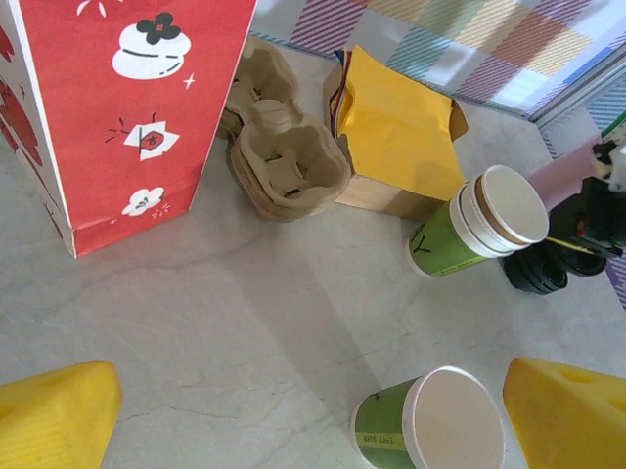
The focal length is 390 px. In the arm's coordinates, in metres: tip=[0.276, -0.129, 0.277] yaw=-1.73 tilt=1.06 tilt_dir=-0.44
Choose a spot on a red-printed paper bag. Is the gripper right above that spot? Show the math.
Red-printed paper bag: at (113, 85)
Going straight down, the gripper lands at: (161, 437)
Offset right in the image ≈ -0.076 m
Offset up in the image ≈ 0.149 m
Image right, in the arm's axes = (cos(yaw), sin(yaw)) = (cos(-1.73), sin(-1.73)) = (-0.159, -0.987)
Image up, in the arm's axes = (-sin(yaw), cos(yaw)) = (0.987, -0.159)
Move = offset right × image right + offset up × image up = -0.076 × (-0.159, -0.987) + 0.149 × (0.987, -0.159) = (0.159, 0.051) m
Goal = tip + move = (0.276, -0.129) + (0.159, 0.051) = (0.435, -0.078) m
Distance to move = √(0.159² + 0.051²) = 0.167 m
Lined up (within 0.02 m)? 0.167 ≥ 0.02, so no
